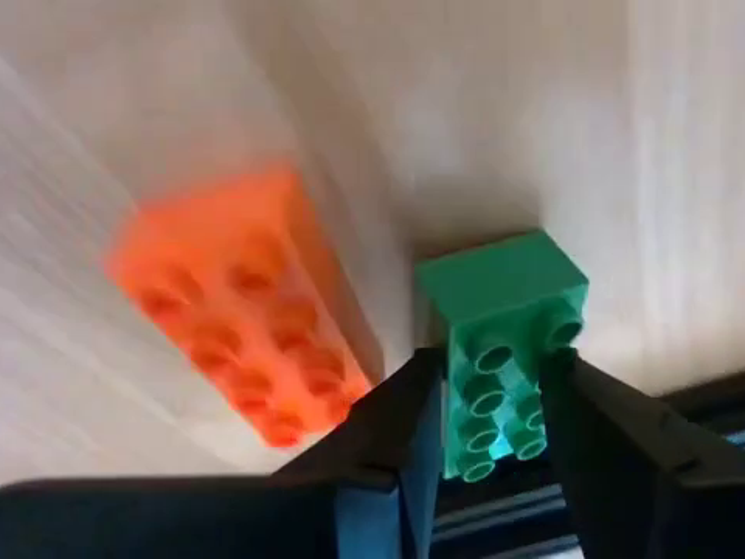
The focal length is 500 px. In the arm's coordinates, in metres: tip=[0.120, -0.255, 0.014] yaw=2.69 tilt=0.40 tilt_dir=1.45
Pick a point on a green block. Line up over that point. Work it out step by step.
Green block: at (497, 365)
Where the gripper would land: (489, 367)
Gap right in the image ~ 0.000 m
Gap up in the image ~ 0.007 m
Image right, in the arm's axes = (cos(yaw), sin(yaw)) = (cos(2.69), sin(2.69)) = (-0.900, 0.436)
Image up, in the arm's axes = (-sin(yaw), cos(yaw)) = (-0.436, -0.900)
Move = gap right * image right + gap up * image up = 0.000 * (-0.900, 0.436) + 0.007 * (-0.436, -0.900) = (-0.003, -0.006) m
New position = tip + move = (0.120, -0.255) + (-0.003, -0.006) = (0.117, -0.261) m
Distance to move = sqrt((-0.003)**2 + (-0.006)**2) = 0.007 m
Lined up before moving (within 0.02 m)? 0.007 < 0.02, so yes
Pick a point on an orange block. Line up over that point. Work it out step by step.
Orange block: at (238, 303)
Where the gripper would land: (489, 367)
Gap right in the image ~ -0.047 m
Gap up in the image ~ 0.024 m
Image right, in the arm's axes = (cos(yaw), sin(yaw)) = (cos(2.69), sin(2.69)) = (-0.900, 0.436)
Image up, in the arm's axes = (-sin(yaw), cos(yaw)) = (-0.436, -0.900)
Move = gap right * image right + gap up * image up = -0.047 * (-0.900, 0.436) + 0.024 * (-0.436, -0.900) = (0.032, -0.042) m
New position = tip + move = (0.120, -0.255) + (0.032, -0.042) = (0.152, -0.297) m
Distance to move = sqrt(0.032**2 + (-0.042)**2) = 0.053 m
Lined up before moving (within 0.02 m)? 0.053 >= 0.02, so no
